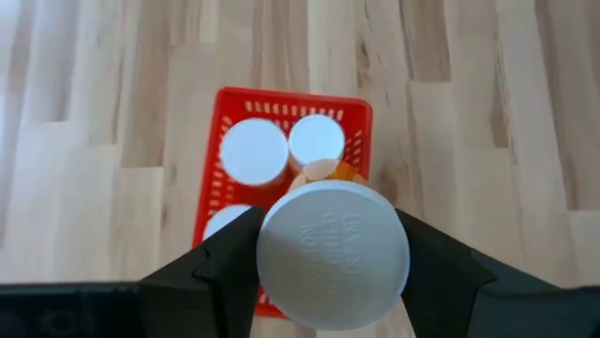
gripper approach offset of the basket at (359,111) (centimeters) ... 12.6
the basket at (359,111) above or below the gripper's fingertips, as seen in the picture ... above
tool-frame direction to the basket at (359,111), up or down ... up
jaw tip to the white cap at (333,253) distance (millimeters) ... 21
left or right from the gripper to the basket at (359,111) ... right
